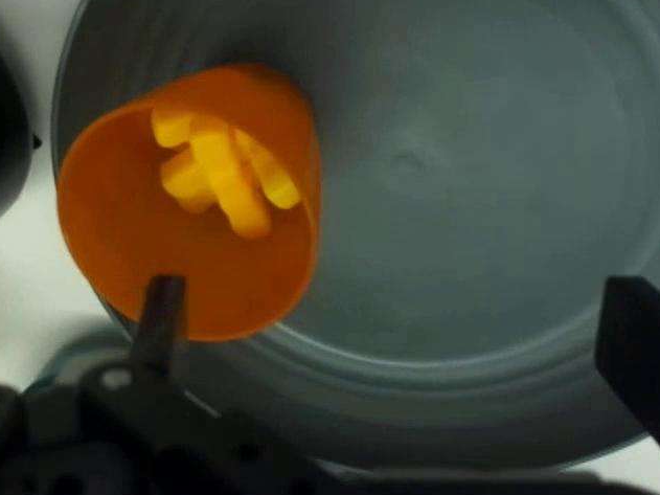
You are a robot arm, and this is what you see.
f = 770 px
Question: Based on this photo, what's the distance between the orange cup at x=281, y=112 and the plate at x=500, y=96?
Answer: 83 mm

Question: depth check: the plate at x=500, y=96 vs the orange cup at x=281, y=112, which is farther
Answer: the plate

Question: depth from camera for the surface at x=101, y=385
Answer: 111 mm

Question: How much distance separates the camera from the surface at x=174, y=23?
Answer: 253 mm

